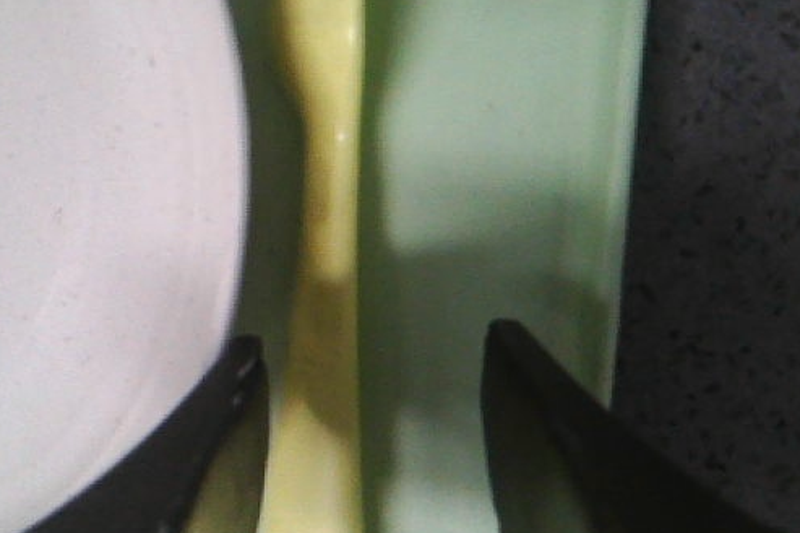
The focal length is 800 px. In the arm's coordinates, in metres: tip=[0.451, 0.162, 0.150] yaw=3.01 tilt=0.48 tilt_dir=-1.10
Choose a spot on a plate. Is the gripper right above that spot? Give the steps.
Plate: pixel (52, 166)
Where the gripper would land: (430, 355)
Gap right in the image ≈ -0.071 m
Gap up in the image ≈ 0.036 m
Image right, in the arm's axes = (cos(yaw), sin(yaw)) = (cos(3.01), sin(3.01)) = (-0.991, 0.131)
Image up, in the arm's axes = (-sin(yaw), cos(yaw)) = (-0.131, -0.991)
Move = gap right * image right + gap up * image up = -0.071 * (-0.991, 0.131) + 0.036 * (-0.131, -0.991) = (0.066, -0.045) m
Target = tip + move = (0.451, 0.162) + (0.066, -0.045) = (0.517, 0.117) m
Distance to move = sqrt(0.066^2 + (-0.045)^2) = 0.080 m
Lined up (within 0.02 m)? 0.080 >= 0.02, so no
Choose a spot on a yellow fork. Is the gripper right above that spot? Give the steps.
Yellow fork: pixel (312, 532)
Where the gripper would land: (430, 355)
Gap right in the image ≈ -0.020 m
Gap up in the image ≈ -0.029 m
Image right, in the arm's axes = (cos(yaw), sin(yaw)) = (cos(3.01), sin(3.01)) = (-0.991, 0.131)
Image up, in the arm's axes = (-sin(yaw), cos(yaw)) = (-0.131, -0.991)
Move = gap right * image right + gap up * image up = -0.020 * (-0.991, 0.131) + (-0.029) * (-0.131, -0.991) = (0.024, 0.026) m
Target = tip + move = (0.451, 0.162) + (0.024, 0.026) = (0.475, 0.188) m
Distance to move = sqrt(0.024^2 + 0.026^2) = 0.035 m
Lined up (within 0.02 m)? 0.035 >= 0.02, so no
